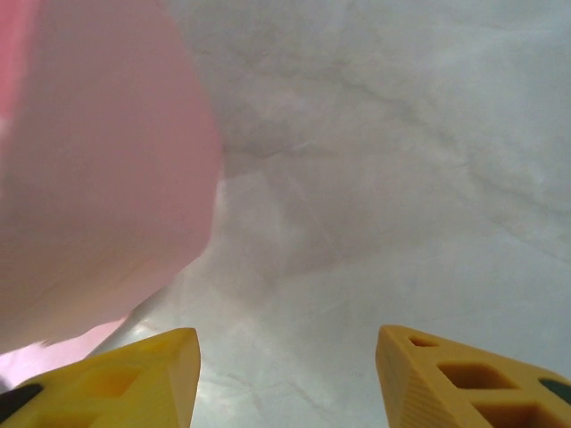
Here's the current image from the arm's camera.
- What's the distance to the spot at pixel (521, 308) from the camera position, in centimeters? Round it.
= 13
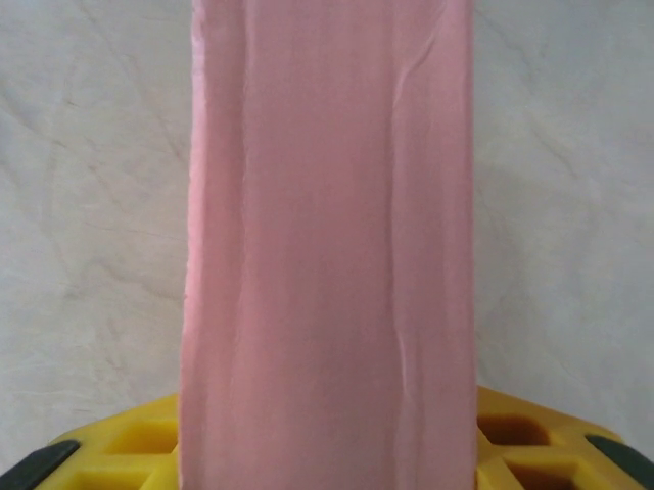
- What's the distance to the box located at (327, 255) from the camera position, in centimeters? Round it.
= 5
